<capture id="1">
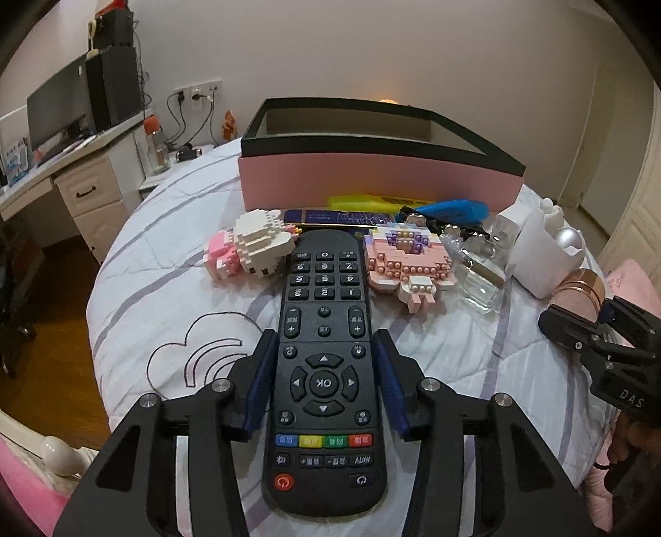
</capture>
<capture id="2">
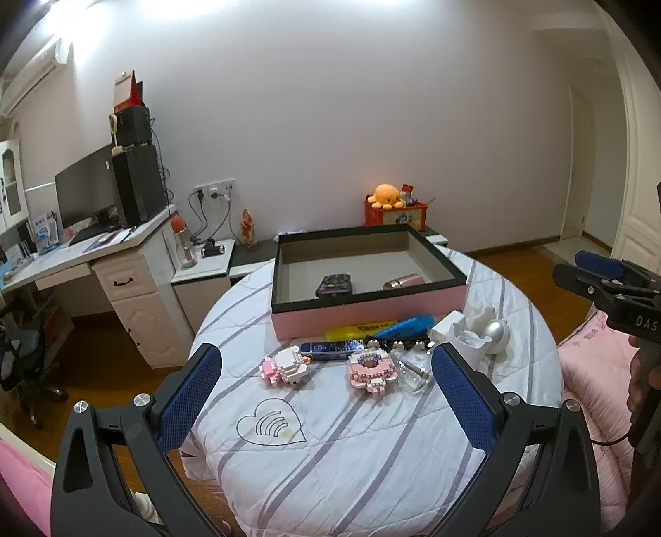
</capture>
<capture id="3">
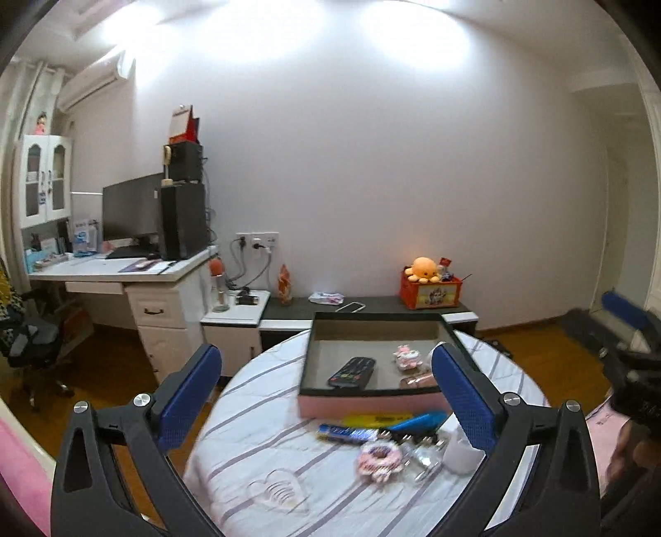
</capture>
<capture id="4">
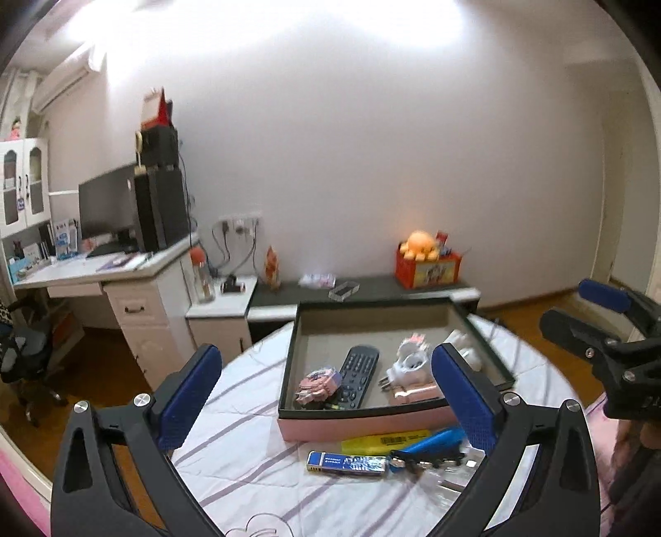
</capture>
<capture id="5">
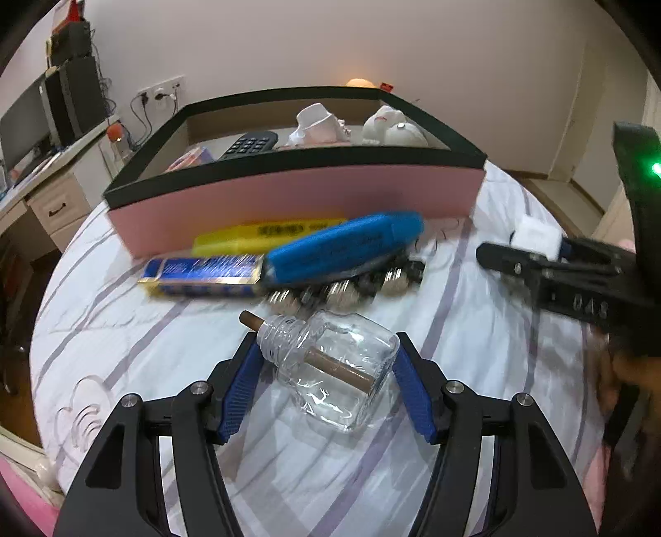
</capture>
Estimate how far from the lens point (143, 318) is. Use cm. ~12.2 centimetres
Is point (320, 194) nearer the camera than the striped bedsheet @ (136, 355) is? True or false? False
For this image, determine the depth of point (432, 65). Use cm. ~100.2 centimetres
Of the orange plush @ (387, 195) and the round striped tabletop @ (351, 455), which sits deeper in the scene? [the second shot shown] The orange plush
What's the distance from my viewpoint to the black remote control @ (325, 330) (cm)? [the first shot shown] ~11.0 centimetres
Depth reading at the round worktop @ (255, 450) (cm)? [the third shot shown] ~25.5 centimetres
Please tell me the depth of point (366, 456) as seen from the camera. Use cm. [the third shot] ~23.2 centimetres
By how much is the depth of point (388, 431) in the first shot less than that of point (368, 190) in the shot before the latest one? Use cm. 119.1 centimetres
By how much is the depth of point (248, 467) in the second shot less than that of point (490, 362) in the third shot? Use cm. 22.6 centimetres
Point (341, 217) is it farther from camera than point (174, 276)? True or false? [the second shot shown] True
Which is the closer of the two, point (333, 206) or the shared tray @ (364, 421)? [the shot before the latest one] The shared tray @ (364, 421)
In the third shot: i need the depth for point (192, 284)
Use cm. ~105.9 centimetres
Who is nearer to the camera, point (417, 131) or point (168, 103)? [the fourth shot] Point (168, 103)
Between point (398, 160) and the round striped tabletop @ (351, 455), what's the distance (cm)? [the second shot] ~153.8 centimetres
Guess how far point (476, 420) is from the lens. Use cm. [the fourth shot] ~6.4 centimetres
